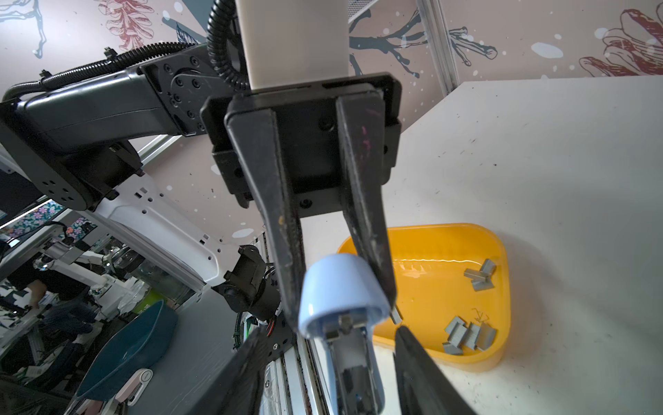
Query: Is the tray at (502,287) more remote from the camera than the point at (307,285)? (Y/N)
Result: Y
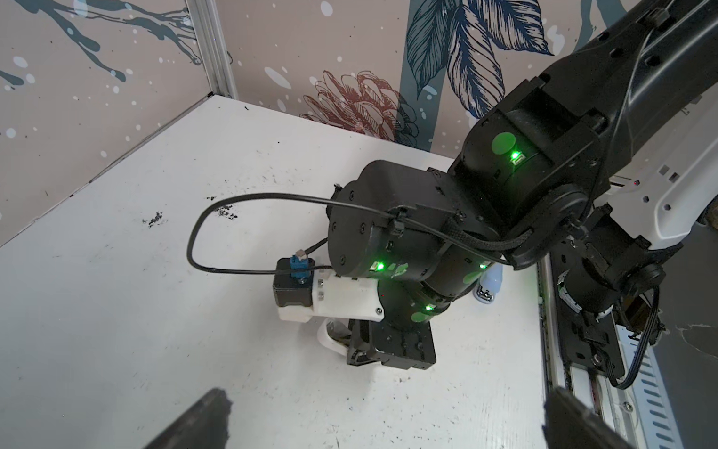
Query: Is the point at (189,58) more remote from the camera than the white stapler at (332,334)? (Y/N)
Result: Y
